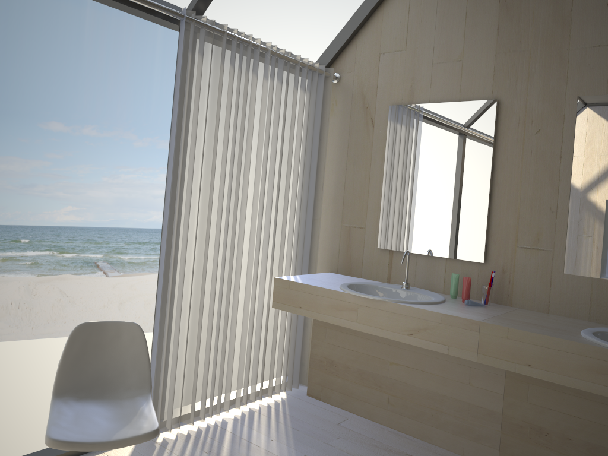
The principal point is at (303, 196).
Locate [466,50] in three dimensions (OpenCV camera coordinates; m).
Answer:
(0.91, -0.82, 2.93)

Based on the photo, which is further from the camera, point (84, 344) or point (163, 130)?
point (163, 130)

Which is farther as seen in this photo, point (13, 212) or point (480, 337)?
point (13, 212)

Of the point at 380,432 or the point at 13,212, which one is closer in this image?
the point at 380,432

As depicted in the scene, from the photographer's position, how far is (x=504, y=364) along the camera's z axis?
7.16 ft

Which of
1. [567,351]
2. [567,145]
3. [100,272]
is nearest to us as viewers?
[567,351]

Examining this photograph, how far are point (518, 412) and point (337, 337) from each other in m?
1.08

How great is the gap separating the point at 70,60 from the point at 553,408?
12.0 metres

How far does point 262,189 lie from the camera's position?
300 cm

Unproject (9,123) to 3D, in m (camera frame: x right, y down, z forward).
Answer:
(-6.25, -1.54, 11.15)

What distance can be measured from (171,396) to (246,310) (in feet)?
1.96

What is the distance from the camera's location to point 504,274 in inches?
107

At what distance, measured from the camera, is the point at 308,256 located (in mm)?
3349

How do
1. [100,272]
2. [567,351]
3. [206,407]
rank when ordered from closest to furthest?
[567,351]
[206,407]
[100,272]

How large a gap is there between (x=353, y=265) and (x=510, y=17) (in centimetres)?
168

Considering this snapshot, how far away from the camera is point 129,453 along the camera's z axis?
2.42 m

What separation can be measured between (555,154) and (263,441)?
80.6 inches

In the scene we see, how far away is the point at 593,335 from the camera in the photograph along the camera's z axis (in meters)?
2.10

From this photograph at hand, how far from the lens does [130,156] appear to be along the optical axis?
1257 cm

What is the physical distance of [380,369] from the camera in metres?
3.00

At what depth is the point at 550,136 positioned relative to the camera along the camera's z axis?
2625 mm

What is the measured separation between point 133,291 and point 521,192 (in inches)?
454

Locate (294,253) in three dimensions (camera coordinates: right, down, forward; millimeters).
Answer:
(-61, 356, 3265)
